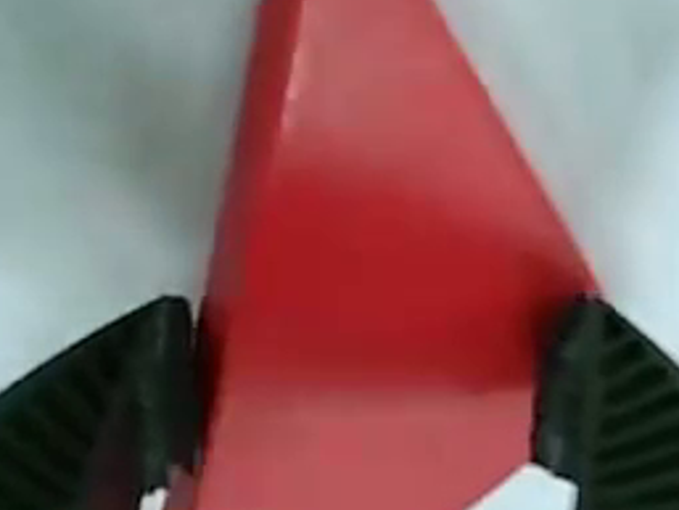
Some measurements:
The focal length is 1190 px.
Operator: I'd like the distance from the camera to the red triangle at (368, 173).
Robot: It's about 124 millimetres away.
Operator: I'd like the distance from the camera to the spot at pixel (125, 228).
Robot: It's about 134 millimetres away.
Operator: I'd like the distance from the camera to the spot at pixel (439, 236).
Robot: It's about 130 millimetres away.
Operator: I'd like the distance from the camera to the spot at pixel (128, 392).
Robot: It's about 114 millimetres away.
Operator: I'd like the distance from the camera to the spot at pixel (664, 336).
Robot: It's about 144 millimetres away.
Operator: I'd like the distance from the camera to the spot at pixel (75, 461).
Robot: It's about 104 millimetres away.
